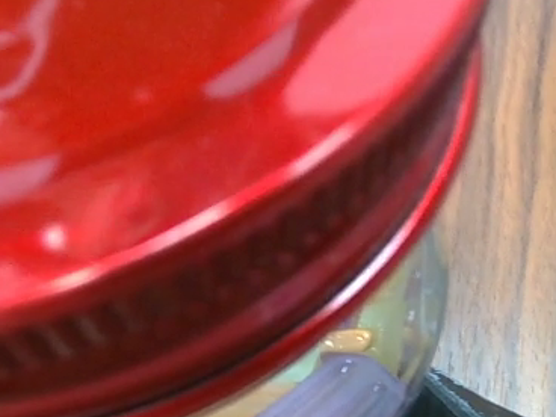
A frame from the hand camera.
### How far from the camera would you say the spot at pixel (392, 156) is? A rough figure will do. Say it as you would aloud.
five centimetres

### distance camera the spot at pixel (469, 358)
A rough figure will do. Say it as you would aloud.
fifteen centimetres

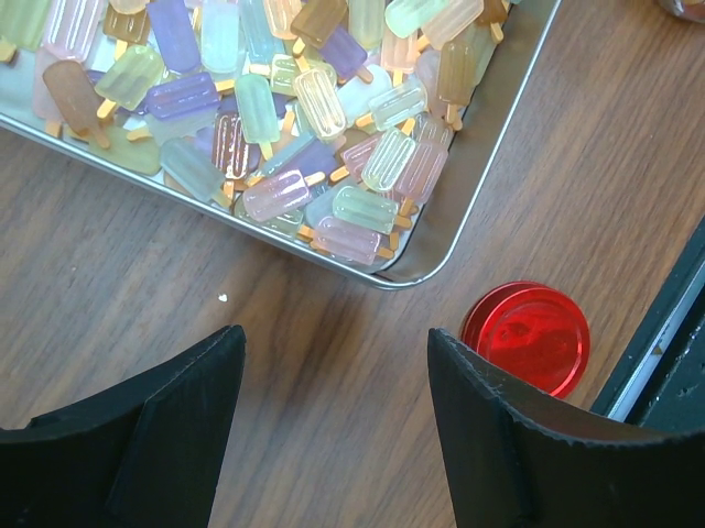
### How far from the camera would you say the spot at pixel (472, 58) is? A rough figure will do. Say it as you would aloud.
nineteen centimetres

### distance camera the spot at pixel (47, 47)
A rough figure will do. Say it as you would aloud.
sixteen centimetres

